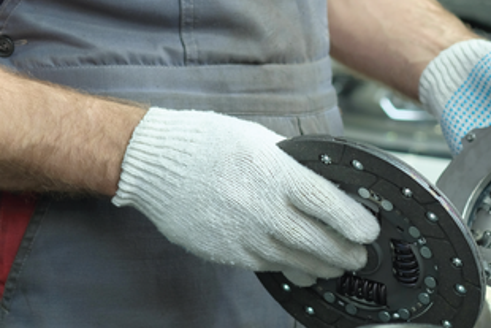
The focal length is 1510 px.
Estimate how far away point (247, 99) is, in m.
1.34
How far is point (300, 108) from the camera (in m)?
1.39
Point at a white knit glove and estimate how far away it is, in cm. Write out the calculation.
Pixel: (239, 197)
Endpoints: (129, 146), (363, 254)
Span in the image = sqrt((363 - 129)^2 + (254 - 146)^2) = 258 px
Actual span ≈ 20.0 cm
Depth = focal length * actual span / span in the image = 1510 * 20.0 / 258 = 117.1 cm
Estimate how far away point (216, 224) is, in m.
1.17
